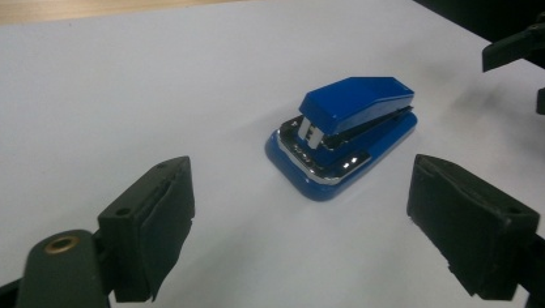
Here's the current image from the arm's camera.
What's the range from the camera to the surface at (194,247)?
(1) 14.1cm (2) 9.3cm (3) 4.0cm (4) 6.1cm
(1)

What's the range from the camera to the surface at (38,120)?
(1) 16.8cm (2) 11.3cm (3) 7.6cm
(1)

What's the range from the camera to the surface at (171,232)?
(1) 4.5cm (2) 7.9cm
(2)

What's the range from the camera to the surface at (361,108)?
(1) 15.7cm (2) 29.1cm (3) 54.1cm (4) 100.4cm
(1)

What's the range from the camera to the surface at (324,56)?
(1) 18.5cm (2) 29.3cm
(2)

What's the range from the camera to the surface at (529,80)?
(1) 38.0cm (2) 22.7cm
(1)

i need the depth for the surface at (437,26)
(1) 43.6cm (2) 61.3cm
(1)

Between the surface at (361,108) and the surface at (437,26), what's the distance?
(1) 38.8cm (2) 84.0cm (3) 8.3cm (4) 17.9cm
(1)

